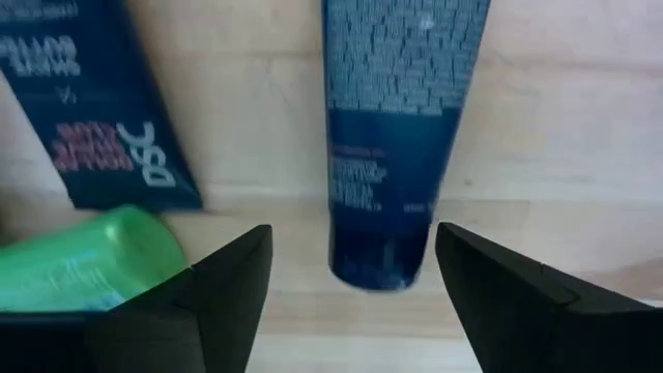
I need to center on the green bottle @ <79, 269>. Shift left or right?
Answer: left
